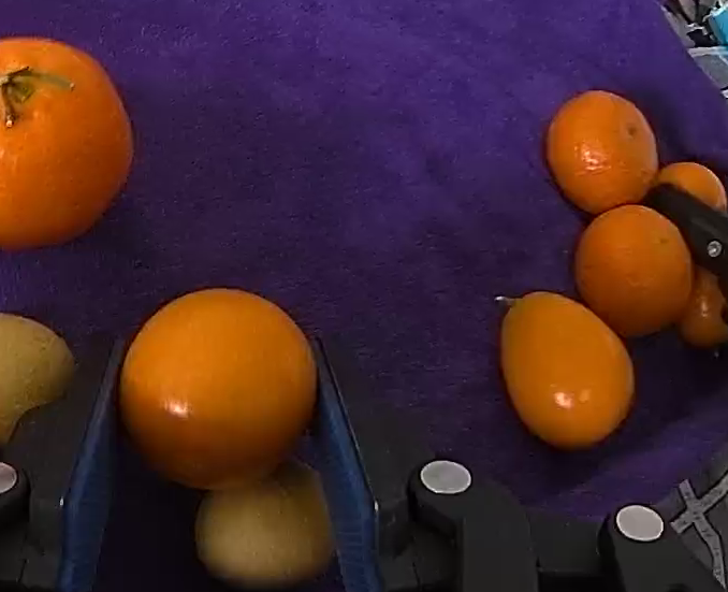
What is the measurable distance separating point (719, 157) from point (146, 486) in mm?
245

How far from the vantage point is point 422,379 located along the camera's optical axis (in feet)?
0.528

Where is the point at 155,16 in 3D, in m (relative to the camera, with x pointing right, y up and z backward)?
(-0.057, 0.077, -0.165)

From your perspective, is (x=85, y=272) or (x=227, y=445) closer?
(x=227, y=445)

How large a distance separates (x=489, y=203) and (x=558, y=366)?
61 millimetres

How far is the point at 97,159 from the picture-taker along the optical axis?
0.371ft

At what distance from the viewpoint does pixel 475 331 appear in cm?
17.4

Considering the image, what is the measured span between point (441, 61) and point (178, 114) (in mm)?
100

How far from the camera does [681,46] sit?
0.254 m

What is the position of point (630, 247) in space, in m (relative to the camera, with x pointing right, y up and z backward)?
(0.080, 0.011, -0.185)

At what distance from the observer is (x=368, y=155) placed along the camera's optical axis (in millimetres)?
181

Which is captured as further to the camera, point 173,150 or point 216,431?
point 173,150

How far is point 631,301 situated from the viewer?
186 mm

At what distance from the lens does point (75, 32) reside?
15.1cm

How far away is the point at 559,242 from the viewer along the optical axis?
20.4cm

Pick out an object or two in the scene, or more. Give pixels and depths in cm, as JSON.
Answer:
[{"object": "purple towel", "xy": [227, 40], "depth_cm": 17.5}, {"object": "big stemmed orange", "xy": [28, 144], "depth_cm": 10.1}]

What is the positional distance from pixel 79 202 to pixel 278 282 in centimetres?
5.2
